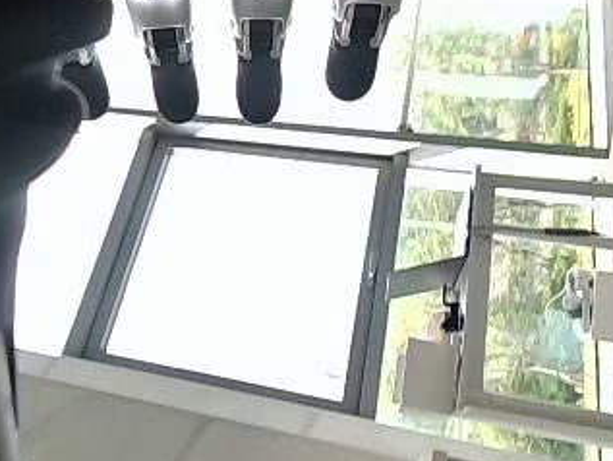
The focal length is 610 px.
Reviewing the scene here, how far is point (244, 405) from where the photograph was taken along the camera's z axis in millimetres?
1690

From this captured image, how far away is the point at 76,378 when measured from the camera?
5.457 ft

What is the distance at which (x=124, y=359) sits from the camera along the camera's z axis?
2.236m

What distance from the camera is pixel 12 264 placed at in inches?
2.87

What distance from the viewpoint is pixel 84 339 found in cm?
220.8

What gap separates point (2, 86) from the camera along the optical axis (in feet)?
0.180

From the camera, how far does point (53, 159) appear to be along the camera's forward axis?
0.222ft

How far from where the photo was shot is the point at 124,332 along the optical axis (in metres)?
2.267

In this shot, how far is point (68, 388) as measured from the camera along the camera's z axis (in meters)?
1.643
